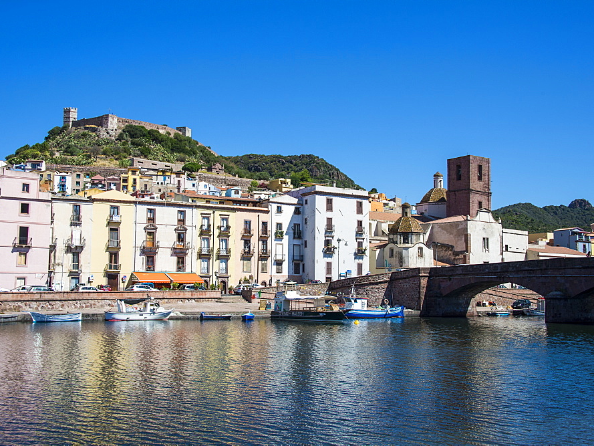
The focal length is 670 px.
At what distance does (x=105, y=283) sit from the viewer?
67.3 m

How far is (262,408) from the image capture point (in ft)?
84.8

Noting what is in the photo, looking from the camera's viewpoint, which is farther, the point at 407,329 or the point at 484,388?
the point at 407,329

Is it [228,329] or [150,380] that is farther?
[228,329]

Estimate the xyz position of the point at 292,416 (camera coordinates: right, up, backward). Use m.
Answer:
(-0.15, -7.11, -24.75)

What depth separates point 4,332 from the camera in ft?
157

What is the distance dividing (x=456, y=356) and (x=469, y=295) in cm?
3198

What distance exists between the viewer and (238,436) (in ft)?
72.4

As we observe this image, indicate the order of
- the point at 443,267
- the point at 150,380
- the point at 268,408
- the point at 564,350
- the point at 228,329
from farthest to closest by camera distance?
the point at 443,267 → the point at 228,329 → the point at 564,350 → the point at 150,380 → the point at 268,408

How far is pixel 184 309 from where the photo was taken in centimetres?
6360

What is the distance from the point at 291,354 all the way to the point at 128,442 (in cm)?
1865

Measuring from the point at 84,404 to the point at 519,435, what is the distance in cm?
1611

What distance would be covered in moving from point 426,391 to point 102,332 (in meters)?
28.5

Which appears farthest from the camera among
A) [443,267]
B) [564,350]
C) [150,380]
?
[443,267]

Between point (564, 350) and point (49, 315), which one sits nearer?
point (564, 350)

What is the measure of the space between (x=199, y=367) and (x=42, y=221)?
3596cm

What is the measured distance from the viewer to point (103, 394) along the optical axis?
27723mm

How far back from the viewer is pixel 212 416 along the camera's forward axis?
80.2 feet

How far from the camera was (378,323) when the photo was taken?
62246mm

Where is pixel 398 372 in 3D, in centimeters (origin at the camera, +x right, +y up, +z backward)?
(512, -752, -3390)

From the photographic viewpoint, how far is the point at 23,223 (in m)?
63.0

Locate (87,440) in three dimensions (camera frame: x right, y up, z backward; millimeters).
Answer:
(-6710, -6968, -21503)

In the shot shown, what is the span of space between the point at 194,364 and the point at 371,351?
11774mm
